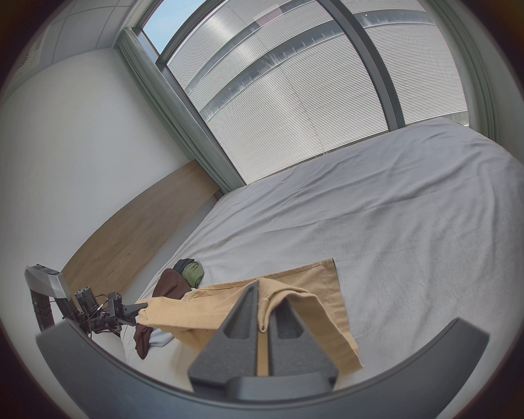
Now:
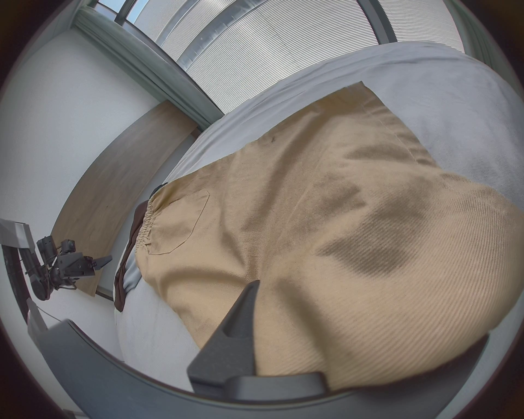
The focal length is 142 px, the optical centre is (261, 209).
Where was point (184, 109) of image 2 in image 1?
[210, 172]
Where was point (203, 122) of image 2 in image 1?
[224, 187]
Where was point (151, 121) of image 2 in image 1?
[179, 179]
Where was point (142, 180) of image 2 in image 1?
[165, 235]
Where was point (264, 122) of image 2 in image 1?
[284, 250]
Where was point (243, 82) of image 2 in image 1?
[265, 158]
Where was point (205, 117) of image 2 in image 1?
[227, 182]
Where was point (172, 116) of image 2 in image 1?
[198, 177]
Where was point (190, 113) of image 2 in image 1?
[214, 177]
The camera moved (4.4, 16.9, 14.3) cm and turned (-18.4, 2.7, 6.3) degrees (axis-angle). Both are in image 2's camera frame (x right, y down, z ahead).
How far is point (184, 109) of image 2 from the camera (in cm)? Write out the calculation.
Same point in image 1: (210, 172)
Lens distortion: too large to triangulate
Estimated depth ≈ 96.2 cm
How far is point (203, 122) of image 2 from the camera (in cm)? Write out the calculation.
Same point in image 1: (224, 187)
Lens distortion: too large to triangulate
Estimated depth ≈ 108.3 cm
